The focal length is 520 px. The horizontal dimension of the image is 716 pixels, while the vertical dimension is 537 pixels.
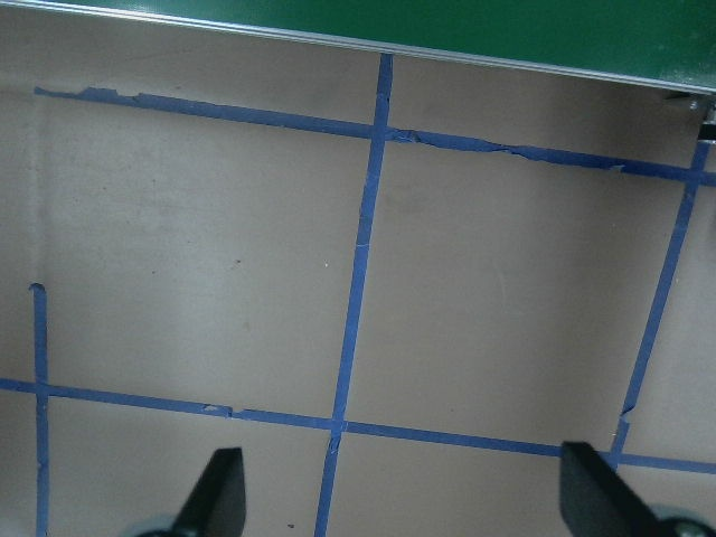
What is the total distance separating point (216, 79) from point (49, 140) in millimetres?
133

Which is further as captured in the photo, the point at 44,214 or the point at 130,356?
the point at 130,356

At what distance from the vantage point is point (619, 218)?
39.3 centimetres

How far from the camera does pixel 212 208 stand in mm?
392

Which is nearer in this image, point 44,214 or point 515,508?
point 44,214

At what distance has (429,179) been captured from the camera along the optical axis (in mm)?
387

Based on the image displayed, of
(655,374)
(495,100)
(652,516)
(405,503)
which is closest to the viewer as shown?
(652,516)

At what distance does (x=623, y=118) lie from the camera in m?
0.376

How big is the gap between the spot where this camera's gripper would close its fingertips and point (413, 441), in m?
0.294

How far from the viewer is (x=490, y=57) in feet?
0.975

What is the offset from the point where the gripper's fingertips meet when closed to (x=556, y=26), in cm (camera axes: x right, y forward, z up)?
(9.9, 13.6, 19.7)

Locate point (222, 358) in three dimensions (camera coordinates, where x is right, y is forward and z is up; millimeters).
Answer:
(-116, 420, -76)

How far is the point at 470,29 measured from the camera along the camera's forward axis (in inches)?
11.64

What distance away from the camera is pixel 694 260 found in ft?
1.316

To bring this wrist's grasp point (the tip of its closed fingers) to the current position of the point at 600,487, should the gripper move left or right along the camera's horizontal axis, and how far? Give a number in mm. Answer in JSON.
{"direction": "right", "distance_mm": 44}

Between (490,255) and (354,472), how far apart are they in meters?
0.219

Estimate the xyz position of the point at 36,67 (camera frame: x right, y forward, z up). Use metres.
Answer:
(-0.235, 0.367, 0.141)

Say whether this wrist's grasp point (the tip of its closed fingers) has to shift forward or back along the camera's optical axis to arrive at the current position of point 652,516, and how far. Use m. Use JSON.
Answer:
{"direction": "back", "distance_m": 0.048}

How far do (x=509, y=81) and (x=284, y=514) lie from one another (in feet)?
1.316

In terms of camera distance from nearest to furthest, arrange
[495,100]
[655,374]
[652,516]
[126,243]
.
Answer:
[652,516] < [495,100] < [126,243] < [655,374]

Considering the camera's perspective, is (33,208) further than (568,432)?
No

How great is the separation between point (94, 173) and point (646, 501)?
0.532 m

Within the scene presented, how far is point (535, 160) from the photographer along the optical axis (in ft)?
1.257

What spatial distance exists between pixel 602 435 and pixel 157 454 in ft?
1.244

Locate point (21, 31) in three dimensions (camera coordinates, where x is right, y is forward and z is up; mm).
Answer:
(-242, 361, 164)

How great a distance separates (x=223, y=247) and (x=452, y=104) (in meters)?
0.202

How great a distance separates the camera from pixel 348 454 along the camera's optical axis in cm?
44.1
